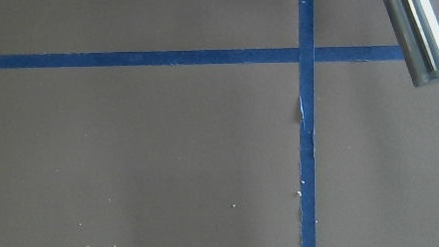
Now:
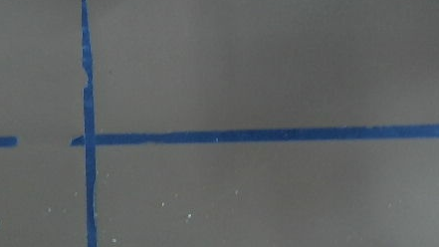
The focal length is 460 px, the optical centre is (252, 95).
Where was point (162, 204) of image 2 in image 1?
out of view
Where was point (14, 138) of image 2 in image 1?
out of view
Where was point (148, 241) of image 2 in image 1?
out of view
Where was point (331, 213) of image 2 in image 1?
[31, 143]
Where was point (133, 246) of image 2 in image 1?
out of view
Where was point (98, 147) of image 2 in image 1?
out of view
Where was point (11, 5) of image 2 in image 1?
out of view
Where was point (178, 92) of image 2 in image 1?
out of view
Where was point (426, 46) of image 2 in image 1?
out of view
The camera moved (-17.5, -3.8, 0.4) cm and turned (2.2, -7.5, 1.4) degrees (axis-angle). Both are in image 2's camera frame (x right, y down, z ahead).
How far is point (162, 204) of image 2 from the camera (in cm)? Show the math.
In image 1: out of view, so can't triangulate
Depth ≈ 37.9 cm
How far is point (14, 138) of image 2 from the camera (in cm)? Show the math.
In image 1: out of view, so can't triangulate
Depth ≈ 41.0 cm
